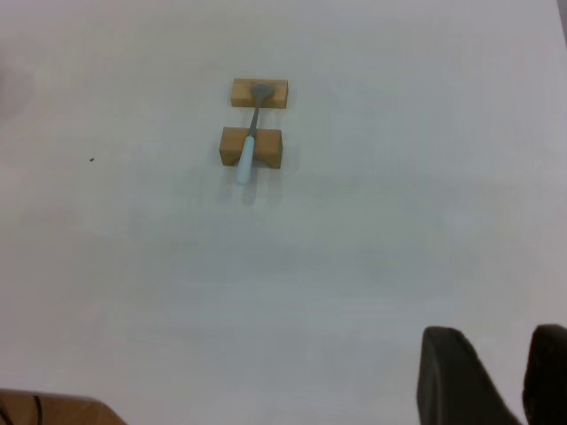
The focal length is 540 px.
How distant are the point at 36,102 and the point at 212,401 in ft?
1.319

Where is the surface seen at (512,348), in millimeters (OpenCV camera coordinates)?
(203, 114, 472)

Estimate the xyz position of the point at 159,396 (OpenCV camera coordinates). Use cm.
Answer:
(-10.2, 15.3, 46.2)

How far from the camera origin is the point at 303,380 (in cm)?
46.4

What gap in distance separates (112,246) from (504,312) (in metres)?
0.374

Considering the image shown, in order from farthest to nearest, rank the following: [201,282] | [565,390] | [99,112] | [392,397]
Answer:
[99,112], [201,282], [392,397], [565,390]

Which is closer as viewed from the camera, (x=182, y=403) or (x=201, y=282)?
(x=182, y=403)

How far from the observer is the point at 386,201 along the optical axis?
548 mm

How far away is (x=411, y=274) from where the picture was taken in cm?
50.8

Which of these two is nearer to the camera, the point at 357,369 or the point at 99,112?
the point at 357,369

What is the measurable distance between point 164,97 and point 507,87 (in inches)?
15.38

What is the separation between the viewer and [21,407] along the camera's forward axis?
1.505 ft

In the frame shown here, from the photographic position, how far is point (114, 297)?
0.506 metres

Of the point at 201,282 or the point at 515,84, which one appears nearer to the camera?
the point at 201,282

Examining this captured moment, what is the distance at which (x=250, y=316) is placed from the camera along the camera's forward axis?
1.619 ft

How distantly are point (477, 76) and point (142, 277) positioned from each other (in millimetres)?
435

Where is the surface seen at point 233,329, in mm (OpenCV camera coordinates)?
(-41, 102, 488)

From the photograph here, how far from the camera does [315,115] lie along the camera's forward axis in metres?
0.606

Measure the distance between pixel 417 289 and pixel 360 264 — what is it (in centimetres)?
5.7

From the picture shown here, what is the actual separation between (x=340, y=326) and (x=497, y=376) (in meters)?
0.137

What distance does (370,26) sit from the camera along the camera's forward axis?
0.670 meters

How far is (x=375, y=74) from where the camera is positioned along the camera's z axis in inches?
24.86

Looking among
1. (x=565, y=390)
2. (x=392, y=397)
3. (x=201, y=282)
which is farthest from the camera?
(x=201, y=282)
